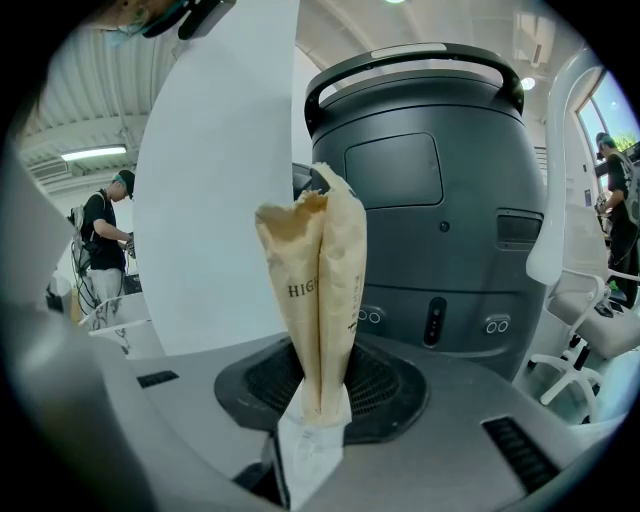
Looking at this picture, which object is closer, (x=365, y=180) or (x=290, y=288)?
(x=290, y=288)

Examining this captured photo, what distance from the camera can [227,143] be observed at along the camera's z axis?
0.566 ft

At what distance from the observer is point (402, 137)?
193 mm

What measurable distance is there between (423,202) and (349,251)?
0.213 metres

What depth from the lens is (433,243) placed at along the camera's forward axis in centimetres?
19.9

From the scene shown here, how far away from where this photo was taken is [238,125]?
178 millimetres

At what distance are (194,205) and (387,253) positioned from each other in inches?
11.45

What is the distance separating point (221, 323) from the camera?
188 millimetres

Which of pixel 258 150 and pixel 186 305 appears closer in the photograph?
pixel 186 305

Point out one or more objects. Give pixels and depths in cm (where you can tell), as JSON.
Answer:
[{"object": "person", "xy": [103, 235]}, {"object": "packets", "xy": [320, 291], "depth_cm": 6.6}, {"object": "dark grey machine", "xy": [430, 201], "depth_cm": 19.2}]

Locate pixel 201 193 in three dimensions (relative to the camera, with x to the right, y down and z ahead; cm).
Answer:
(-15.9, -8.3, 16.0)

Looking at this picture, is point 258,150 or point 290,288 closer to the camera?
point 290,288

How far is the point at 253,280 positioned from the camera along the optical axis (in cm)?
22.6

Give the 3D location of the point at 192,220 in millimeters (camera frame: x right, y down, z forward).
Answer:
(-166, -46, 156)

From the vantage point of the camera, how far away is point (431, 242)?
200 millimetres

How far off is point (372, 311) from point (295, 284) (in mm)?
243

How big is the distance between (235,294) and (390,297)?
251 millimetres

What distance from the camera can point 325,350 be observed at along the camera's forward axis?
7.1 centimetres
